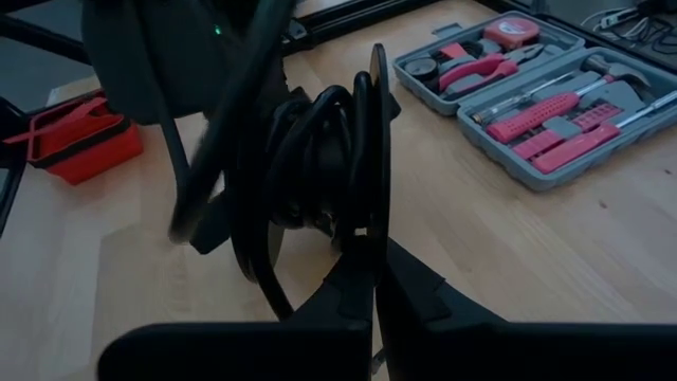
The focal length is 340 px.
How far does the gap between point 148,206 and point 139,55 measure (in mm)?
269

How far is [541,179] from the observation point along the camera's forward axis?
28.9cm

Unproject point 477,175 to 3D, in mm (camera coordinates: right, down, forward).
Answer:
(132, -16, 334)

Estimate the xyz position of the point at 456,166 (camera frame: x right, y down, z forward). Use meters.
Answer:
(0.115, -0.025, 0.345)

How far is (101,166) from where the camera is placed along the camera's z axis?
1.400 ft

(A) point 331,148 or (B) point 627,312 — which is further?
(B) point 627,312

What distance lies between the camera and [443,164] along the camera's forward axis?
1.148ft

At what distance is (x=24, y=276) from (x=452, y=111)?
0.477 m

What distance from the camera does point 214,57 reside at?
160mm

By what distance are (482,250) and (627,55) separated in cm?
30.5

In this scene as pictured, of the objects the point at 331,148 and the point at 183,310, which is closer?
the point at 331,148

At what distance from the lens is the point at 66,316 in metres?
0.307

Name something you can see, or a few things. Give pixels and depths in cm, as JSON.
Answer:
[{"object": "grey tool case", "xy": [534, 101], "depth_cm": 36.3}]

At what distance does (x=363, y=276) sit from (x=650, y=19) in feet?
8.527

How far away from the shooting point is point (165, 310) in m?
0.295

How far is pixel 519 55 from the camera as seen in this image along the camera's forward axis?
415mm

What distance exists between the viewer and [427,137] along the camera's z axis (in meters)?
0.379

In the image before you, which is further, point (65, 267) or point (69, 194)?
point (69, 194)
